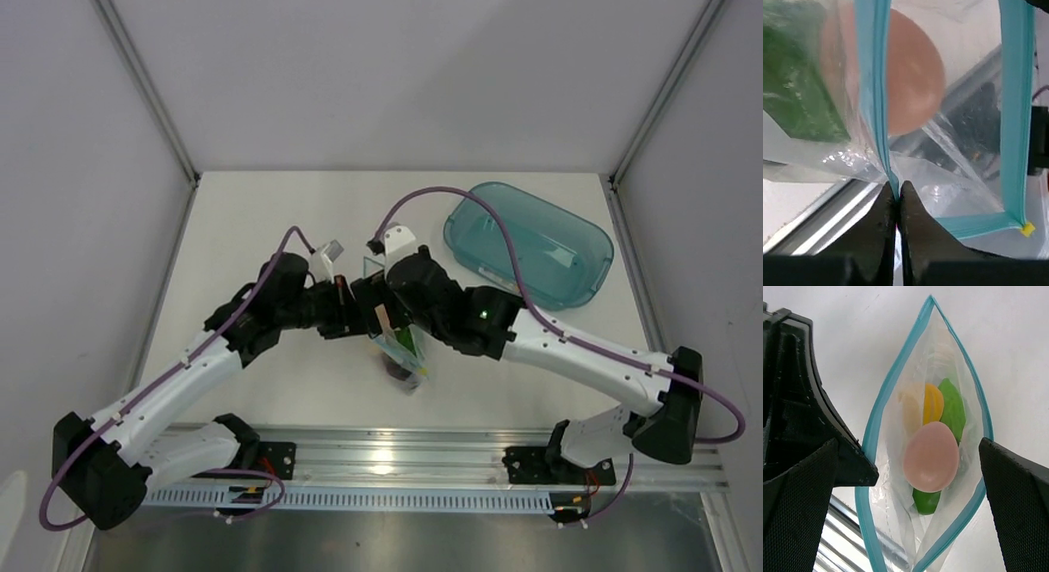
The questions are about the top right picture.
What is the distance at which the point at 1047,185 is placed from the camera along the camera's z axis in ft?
3.032

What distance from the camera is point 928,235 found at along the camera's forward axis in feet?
0.308

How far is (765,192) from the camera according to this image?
0.328m

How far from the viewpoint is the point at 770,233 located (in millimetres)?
335

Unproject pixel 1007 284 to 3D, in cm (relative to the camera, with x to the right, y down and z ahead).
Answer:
(0.9, 1.2, 3.3)

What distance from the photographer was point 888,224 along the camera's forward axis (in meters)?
0.102

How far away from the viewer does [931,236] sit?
93 millimetres

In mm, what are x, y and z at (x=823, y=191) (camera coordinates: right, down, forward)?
(-81, 47, 379)

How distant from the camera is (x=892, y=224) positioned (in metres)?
0.107

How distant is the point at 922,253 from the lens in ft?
0.266

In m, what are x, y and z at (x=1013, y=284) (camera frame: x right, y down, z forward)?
(0.009, 0.012, 0.034)

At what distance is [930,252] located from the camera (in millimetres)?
82
